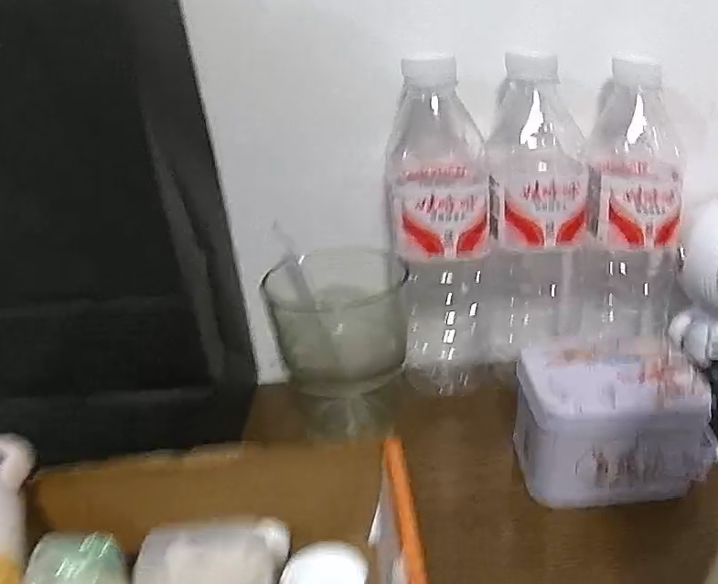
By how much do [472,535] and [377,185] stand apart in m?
0.233

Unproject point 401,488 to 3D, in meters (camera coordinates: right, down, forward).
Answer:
(0.019, 0.082, 0.278)

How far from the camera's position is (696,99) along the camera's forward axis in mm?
416

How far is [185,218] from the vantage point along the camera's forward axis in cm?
35.8

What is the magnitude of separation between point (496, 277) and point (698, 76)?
0.675 ft

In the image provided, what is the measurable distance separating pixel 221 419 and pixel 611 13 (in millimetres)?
358

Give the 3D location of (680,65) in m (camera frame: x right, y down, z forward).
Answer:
(0.215, -0.163, 0.407)

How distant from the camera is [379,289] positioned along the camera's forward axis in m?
0.439

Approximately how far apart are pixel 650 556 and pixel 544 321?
0.173 metres

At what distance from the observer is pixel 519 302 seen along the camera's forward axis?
0.436 m

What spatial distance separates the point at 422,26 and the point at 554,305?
0.197 metres

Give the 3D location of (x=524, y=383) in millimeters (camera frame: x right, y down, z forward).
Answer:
(93, 48, 374)

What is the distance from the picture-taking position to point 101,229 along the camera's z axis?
344 mm

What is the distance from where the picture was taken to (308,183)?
45.1 cm

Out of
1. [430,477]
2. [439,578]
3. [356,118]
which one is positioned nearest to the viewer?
[439,578]

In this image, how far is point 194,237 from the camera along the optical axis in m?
0.372

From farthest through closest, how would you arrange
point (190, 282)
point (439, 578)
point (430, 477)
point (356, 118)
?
point (356, 118), point (430, 477), point (190, 282), point (439, 578)

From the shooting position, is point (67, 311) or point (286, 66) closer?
point (67, 311)

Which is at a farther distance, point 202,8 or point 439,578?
point 202,8

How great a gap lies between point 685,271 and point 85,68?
0.385 m

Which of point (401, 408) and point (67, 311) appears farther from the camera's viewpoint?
point (401, 408)

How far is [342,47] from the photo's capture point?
1.350ft

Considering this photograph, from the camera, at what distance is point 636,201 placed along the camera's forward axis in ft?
1.328
